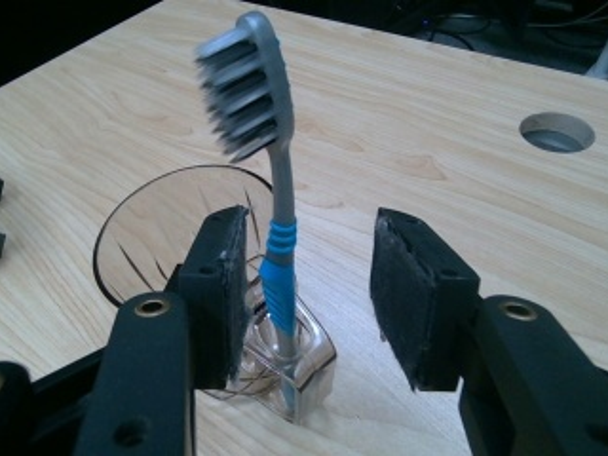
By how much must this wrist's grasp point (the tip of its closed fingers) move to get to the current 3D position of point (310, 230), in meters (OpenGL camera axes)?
(0.003, 0.004, -0.172)

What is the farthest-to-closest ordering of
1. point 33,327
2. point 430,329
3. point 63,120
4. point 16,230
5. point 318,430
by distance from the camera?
1. point 63,120
2. point 16,230
3. point 33,327
4. point 318,430
5. point 430,329

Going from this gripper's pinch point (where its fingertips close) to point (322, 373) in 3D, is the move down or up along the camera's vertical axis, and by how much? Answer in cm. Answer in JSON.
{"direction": "down", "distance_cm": 4.4}

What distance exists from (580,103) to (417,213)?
182 millimetres

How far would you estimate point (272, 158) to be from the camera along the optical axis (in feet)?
0.335

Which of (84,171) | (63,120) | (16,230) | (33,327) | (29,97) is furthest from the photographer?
(29,97)

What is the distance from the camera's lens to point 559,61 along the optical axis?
153.0 centimetres

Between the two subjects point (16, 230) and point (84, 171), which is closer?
point (16, 230)

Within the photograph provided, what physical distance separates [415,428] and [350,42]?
386 millimetres

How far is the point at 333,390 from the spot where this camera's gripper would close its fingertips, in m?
0.128

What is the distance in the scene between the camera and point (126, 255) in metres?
0.169

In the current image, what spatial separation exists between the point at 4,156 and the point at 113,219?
30.9 centimetres

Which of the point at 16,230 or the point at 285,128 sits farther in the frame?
the point at 16,230

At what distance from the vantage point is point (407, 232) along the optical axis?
0.092 m

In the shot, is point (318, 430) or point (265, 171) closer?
point (318, 430)

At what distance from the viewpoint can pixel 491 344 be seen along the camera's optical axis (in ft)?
0.222

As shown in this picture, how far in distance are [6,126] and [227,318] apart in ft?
1.547

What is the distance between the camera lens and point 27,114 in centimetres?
42.7

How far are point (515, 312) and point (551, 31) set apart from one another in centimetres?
199.8

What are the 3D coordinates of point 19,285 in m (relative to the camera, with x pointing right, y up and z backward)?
(-0.201, -0.041, -0.277)

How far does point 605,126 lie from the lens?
1.066 feet

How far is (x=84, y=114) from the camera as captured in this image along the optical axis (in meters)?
0.414

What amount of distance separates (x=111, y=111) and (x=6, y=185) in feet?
0.401

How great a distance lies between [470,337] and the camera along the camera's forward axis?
75mm

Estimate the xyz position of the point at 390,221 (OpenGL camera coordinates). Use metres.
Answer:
(0.020, 0.002, -0.097)

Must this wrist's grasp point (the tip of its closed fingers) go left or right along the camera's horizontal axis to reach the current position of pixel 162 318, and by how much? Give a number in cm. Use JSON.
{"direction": "left", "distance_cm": 2.4}

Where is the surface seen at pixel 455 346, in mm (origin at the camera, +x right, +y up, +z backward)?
(28, -22, -80)
